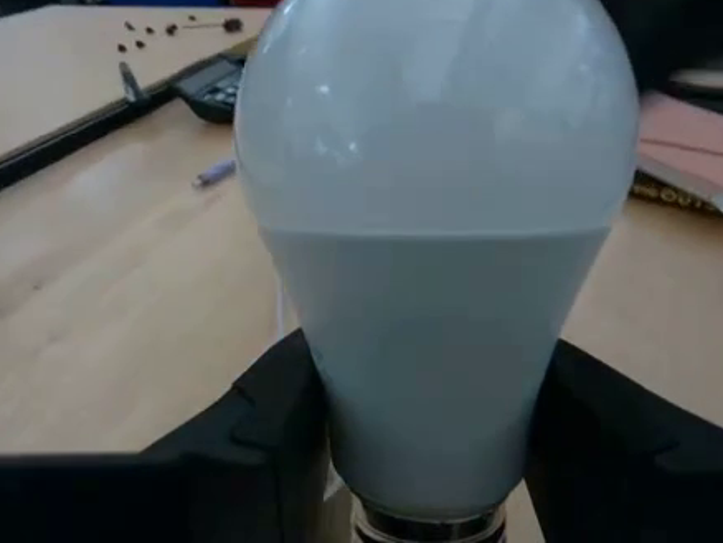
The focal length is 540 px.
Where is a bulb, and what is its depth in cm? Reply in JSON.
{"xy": [438, 113], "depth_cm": 6.1}
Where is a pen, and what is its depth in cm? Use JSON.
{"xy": [222, 170], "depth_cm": 48.0}
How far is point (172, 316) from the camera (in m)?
0.331
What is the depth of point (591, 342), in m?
0.293
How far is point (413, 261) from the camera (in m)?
0.065
